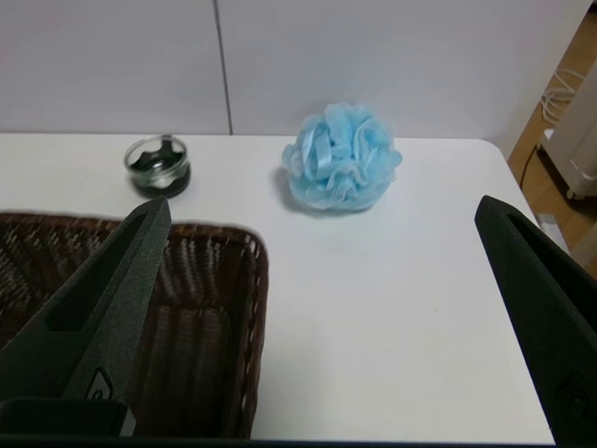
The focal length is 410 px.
So how far is the point at (173, 57) from the brown basket located at (196, 249) (meters)? Just the number. 0.288
Is the point at (206, 295) nearer to the point the photo was taken from than the point at (130, 206)? True or false? true
For this image, determine the depth of the brown basket located at (196, 249). I need it in meters. Just the number. 0.350
What's the depth of the point at (318, 414) in this frame (meters)? Just the number. 0.350
Tell me how far into the scene the point at (416, 286) sits, measured from the camera. I need it in meters. Just the number. 0.440
Estimate, in the real 3D scene, the distance from the point at (115, 252) to the point at (416, 286). I need it in meters. Just the number. 0.387
Tell me how far it is between the point at (206, 295) and the point at (130, 206). I need it in meters. Just the number. 0.183
